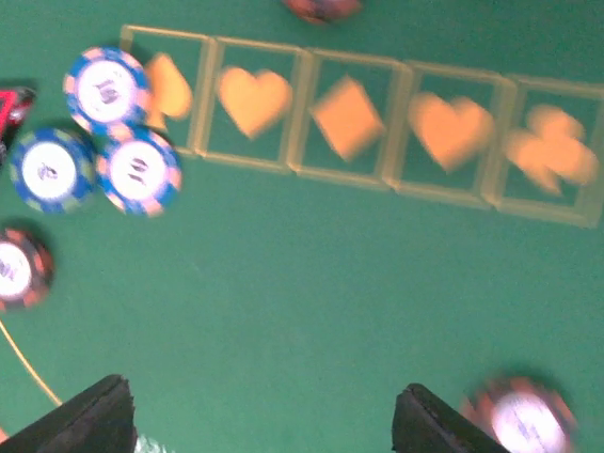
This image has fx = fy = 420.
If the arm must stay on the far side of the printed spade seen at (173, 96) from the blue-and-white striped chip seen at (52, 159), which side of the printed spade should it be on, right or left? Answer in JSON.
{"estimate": "right"}
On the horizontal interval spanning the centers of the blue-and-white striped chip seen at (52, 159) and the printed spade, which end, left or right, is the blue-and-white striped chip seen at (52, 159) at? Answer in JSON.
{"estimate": "left"}
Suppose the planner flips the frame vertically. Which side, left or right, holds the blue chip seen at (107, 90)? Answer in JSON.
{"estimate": "left"}
